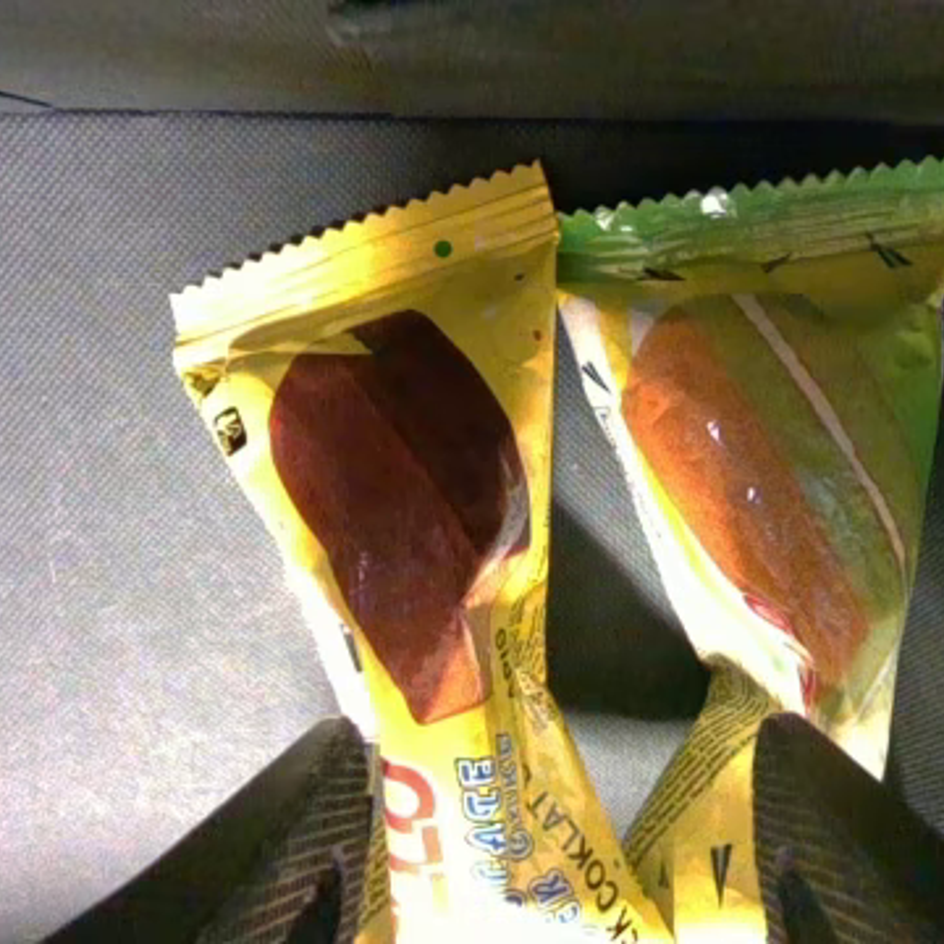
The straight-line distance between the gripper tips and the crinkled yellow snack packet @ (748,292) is 0.06 m.
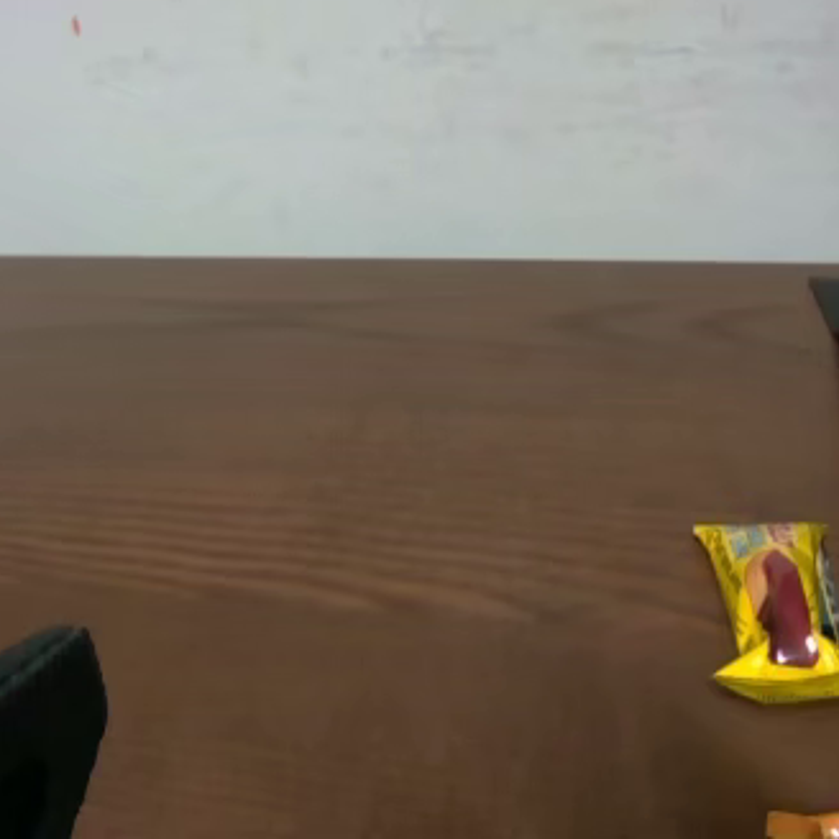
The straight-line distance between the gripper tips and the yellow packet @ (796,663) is 0.21 m.
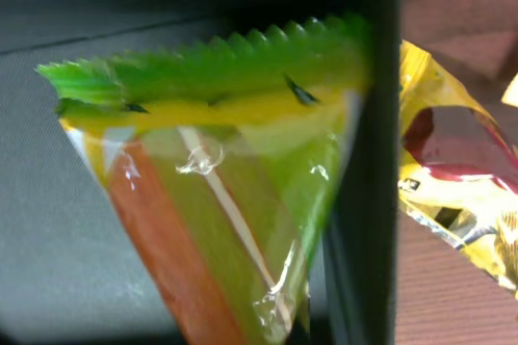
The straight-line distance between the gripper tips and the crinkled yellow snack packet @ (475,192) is 0.09 m.
